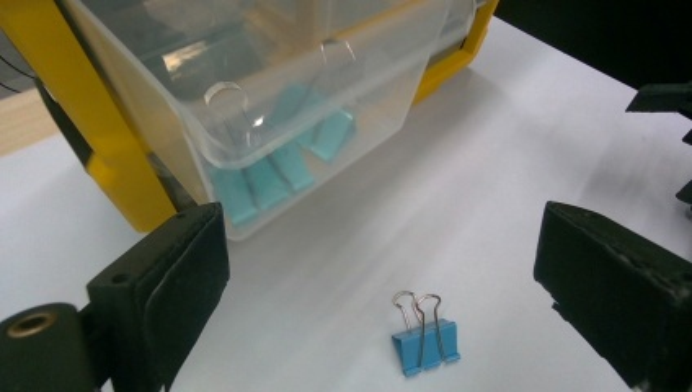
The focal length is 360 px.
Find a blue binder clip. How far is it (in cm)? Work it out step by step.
Location: (426, 343)
Opposite edges: (391, 338), (446, 320)
Size in pixels = √((446 − 391)² + (338 − 320)²) = 58 px
Physical size ≈ 4.0 cm
Depth = focal length × physical size / size in pixels = 360 × 4.0 / 58 = 24.8 cm
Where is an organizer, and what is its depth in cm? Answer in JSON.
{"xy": [265, 85], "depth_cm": 9.1}
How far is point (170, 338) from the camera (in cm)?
6.7
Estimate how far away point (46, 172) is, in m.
0.297
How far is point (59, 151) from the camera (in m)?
0.310
